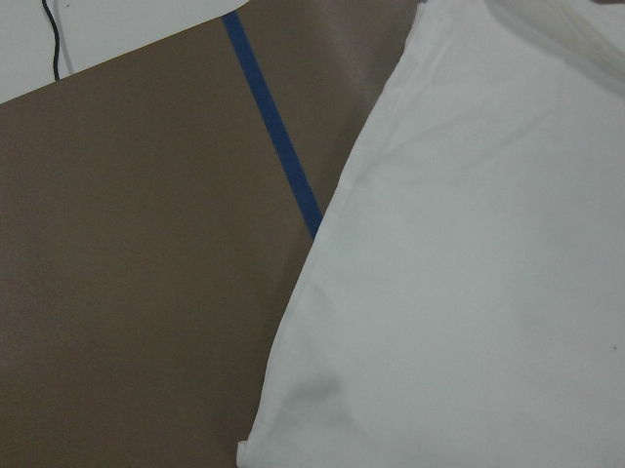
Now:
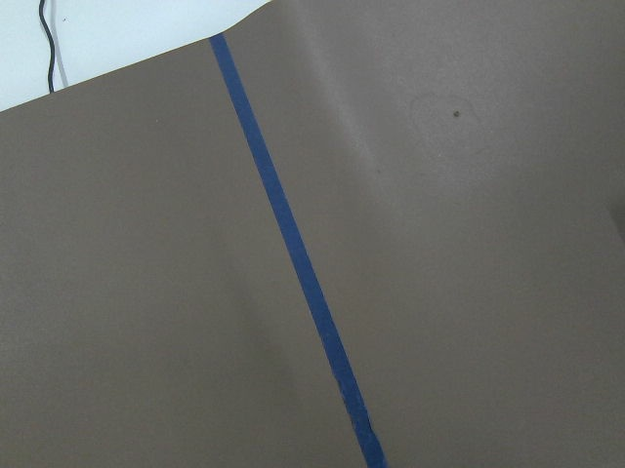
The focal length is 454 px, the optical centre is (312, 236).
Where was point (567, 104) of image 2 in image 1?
[612, 76]
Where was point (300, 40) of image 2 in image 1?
[319, 15]
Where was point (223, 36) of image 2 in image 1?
[236, 14]
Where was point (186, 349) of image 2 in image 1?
[208, 349]
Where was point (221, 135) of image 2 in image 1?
[237, 119]
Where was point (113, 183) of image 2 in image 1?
[125, 175]
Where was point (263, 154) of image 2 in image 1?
[283, 139]
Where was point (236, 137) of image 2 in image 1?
[254, 122]
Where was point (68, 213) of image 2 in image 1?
[80, 207]
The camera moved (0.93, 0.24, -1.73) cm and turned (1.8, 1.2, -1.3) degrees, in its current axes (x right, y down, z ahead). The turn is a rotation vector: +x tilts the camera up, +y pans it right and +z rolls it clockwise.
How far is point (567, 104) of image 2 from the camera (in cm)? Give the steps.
In image 1: (612, 76)
Lens distortion: small
Without the rotation = (612, 76) rotated by (-1.8, -1.2, 1.3) degrees = (599, 100)
Shift in x = 599 − 567 = 32 px
Pixels from centre = 599 − 312 = 287 px
Depth = (focal length × move right − pixels from centre × move ahead) ÷ shift = (454 × 0.93 − 287 × (-1.73)) ÷ 32 = (422.22 − (-496.51)) ÷ 32 = 918.73 ÷ 32 = 28.7 cm
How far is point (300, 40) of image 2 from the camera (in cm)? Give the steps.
In image 1: (319, 15)
Lens distortion: small
Without the rotation = (319, 15) rotated by (-1.8, -1.2, 1.3) degrees = (314, 33)
Shift in x = 314 − 300 = 14 px
Pixels from centre = 314 − 312 = 2 px
Depth = (focal length × move right − pixels from centre × move ahead) ÷ shift = (454 × 0.93 − 2 × (-1.73)) ÷ 14 = (422.22 − (-3.46)) ÷ 14 = 425.68 ÷ 14 = 30.4 cm
